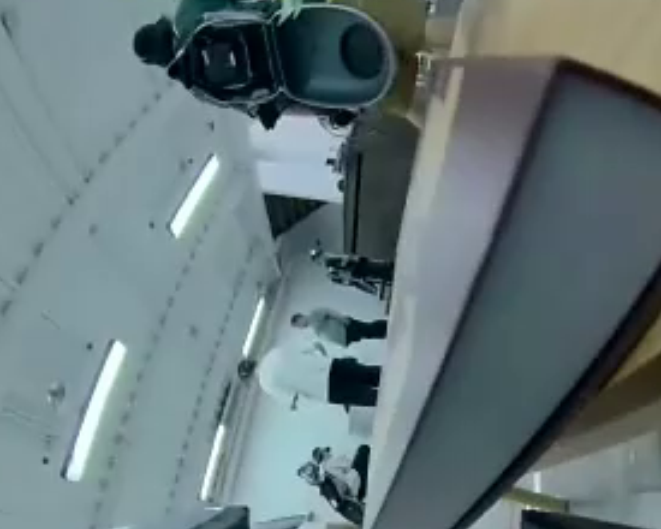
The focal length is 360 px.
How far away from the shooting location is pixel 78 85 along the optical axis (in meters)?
2.438

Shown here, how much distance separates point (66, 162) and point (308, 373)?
2.533 meters

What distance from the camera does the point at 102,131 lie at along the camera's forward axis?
2.788 m

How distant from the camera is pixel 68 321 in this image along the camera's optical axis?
2.639m

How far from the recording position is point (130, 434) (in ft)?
11.291

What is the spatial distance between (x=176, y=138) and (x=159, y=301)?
1.783m

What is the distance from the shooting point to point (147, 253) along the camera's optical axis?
3.660 meters

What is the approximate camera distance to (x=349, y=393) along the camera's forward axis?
2.962 m

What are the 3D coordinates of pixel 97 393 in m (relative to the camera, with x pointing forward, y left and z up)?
(2.566, 1.888, -0.945)

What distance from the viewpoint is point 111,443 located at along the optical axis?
10.280 ft

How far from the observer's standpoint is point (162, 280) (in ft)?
13.050

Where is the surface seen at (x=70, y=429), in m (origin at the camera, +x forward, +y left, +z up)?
(2.604, 2.268, -1.294)

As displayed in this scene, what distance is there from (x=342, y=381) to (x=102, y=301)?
7.408 ft

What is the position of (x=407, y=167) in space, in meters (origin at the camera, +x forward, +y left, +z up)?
(1.789, -0.372, 0.491)

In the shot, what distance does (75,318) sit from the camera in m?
2.719
